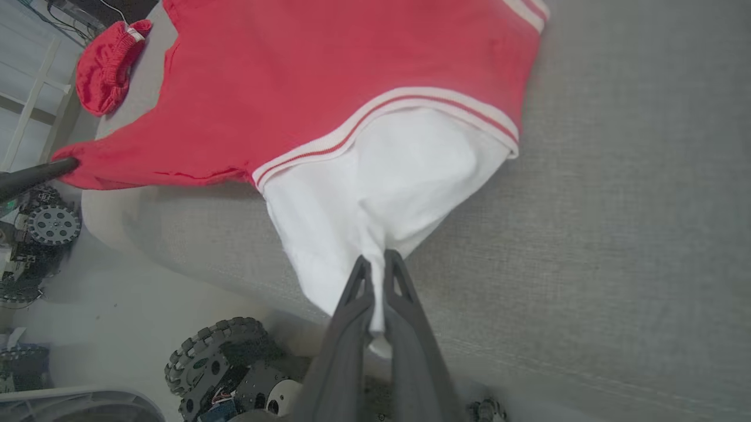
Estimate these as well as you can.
The true width of the red garment at pixel (x=110, y=54) is 0.077 m.
The distance between the lens and the red garment at pixel (x=110, y=54) is 0.435 m.
